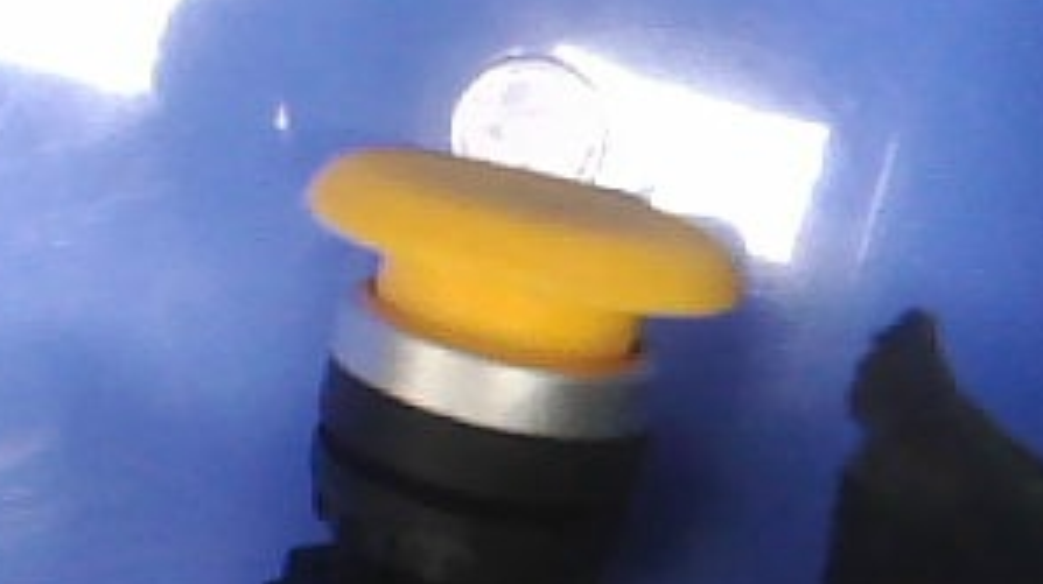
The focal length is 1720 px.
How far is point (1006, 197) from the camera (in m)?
0.17
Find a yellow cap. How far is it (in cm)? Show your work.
Position in the image: (523, 267)
Opposite edges: (320, 219), (715, 314)
Apparent span = √((715 - 320)² + (314 - 219)²) = 406 px
Physical span ≈ 3.3 cm
Distance from the camera = focal length × physical span / apparent span = 1720 × 3.3 / 406 = 14.0 cm
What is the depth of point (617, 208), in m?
0.15
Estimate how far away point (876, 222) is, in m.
0.17
